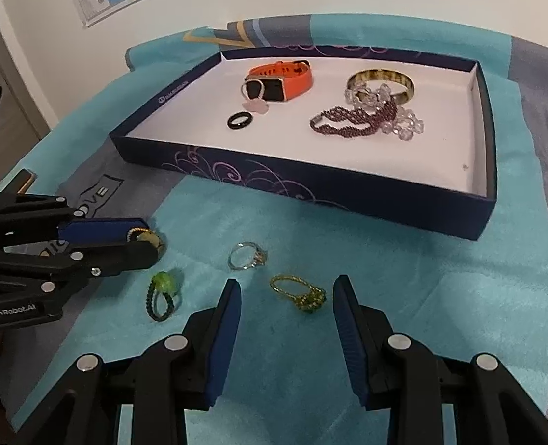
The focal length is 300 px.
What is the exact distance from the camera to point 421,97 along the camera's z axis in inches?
8.73

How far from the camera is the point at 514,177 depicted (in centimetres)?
14.8

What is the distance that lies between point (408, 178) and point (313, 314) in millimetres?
101

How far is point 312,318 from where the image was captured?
0.429 feet

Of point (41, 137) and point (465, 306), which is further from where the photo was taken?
point (41, 137)

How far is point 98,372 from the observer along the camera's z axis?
0.206ft

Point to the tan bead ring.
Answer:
[146,239]

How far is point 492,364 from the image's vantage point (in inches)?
2.34

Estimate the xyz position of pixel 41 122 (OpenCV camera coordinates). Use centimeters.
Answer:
(-111.4, -46.0, 105.2)

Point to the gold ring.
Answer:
(300, 293)

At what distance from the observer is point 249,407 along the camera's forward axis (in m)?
0.110

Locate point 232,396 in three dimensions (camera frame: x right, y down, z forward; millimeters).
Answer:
(-19, 76, 114)

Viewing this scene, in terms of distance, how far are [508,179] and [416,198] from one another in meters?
0.086

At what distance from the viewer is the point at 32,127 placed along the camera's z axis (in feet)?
3.340

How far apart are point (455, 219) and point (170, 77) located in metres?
0.439

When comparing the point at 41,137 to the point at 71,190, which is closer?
the point at 71,190

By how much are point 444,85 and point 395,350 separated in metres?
0.257

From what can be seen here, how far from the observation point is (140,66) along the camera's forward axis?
52.4 cm

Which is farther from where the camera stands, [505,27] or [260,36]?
[260,36]
